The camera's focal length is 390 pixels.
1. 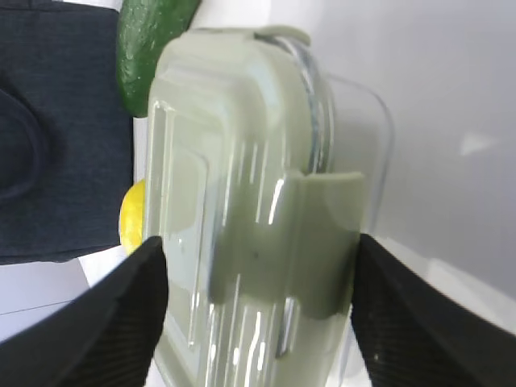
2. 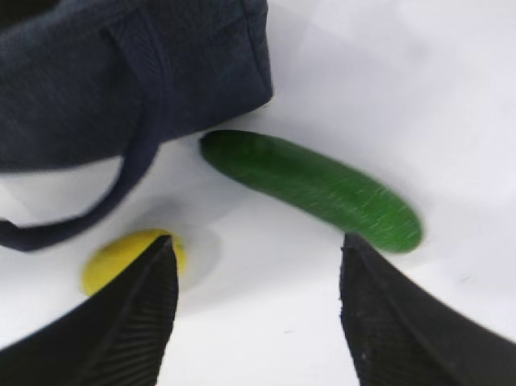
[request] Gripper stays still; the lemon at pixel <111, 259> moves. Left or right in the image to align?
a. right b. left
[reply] a
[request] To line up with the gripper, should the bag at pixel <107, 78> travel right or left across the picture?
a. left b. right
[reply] b
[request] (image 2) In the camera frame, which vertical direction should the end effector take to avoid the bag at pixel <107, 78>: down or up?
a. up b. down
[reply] b
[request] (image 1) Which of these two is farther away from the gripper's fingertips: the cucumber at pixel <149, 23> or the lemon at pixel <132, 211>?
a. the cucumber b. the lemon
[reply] a
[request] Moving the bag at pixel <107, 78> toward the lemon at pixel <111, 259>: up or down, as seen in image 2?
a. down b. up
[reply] a
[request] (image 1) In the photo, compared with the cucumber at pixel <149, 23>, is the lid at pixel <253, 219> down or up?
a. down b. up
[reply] a
